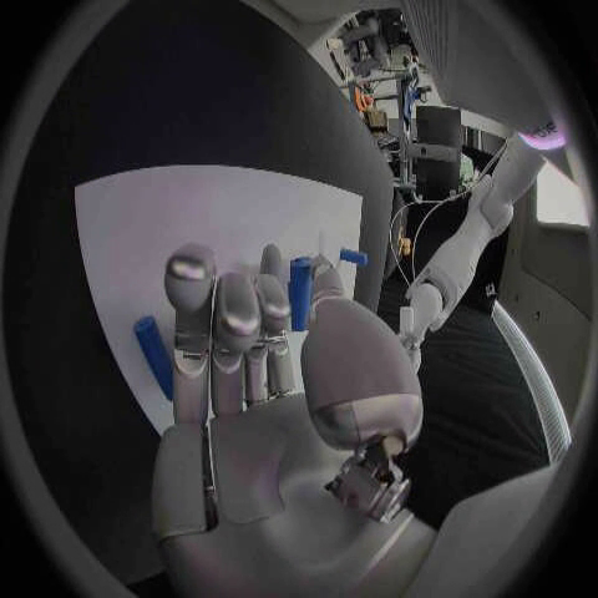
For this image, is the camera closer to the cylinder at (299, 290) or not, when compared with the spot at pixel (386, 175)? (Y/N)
Y
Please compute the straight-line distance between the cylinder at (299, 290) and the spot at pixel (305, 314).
Approx. 2.3cm
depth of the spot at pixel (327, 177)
Approx. 20.5cm
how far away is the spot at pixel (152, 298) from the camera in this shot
Approx. 8.6cm
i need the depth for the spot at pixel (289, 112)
Approx. 13.3cm
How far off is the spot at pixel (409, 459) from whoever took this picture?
Approx. 56.5cm
